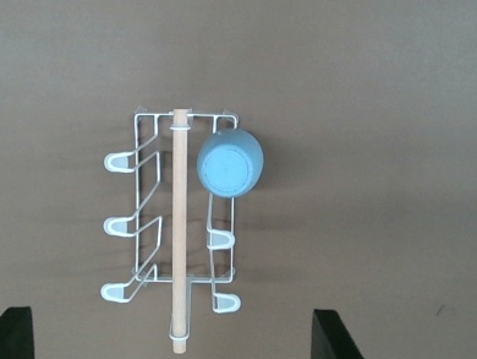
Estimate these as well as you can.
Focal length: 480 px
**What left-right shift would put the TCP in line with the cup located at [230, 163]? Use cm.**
right: 3.8 cm

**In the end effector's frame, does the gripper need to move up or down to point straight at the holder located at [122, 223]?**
down

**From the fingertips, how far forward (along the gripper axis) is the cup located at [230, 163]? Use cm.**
31.1 cm

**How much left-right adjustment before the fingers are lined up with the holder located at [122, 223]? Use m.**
left: 0.072 m

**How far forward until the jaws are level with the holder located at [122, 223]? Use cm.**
32.5 cm

